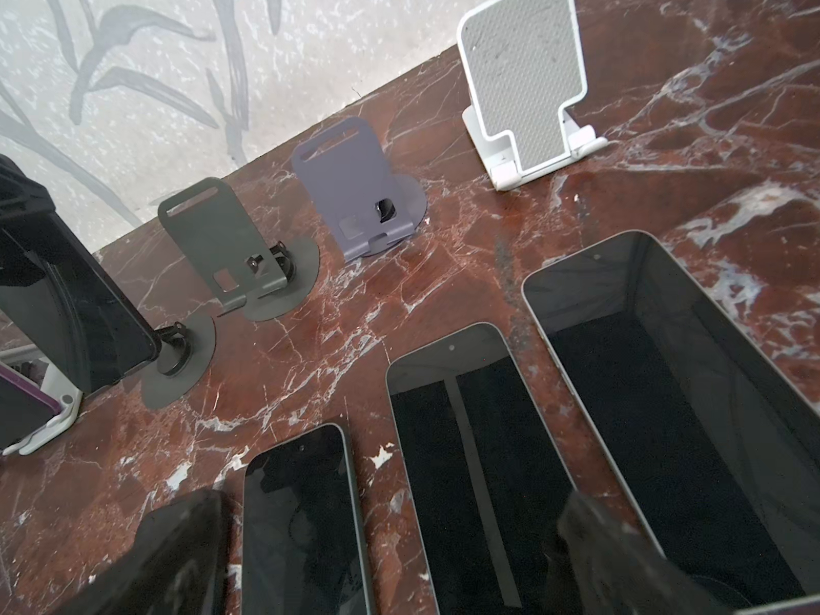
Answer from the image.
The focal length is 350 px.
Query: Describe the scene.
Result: Several phones lie flat on a reddish-brown marbled surface with white veins, while others rest on stands at the left. Empty stands in grey, purple and white are lined up behind them. A pale wall with grey leaf-like patterns is in the background.
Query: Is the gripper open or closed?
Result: It looks open.
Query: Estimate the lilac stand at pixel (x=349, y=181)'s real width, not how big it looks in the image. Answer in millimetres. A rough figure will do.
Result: 60 mm
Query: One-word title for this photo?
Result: Phones
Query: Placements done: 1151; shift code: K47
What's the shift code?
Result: The shift code is K47.
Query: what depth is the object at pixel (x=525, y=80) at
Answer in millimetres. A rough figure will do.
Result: 215 mm
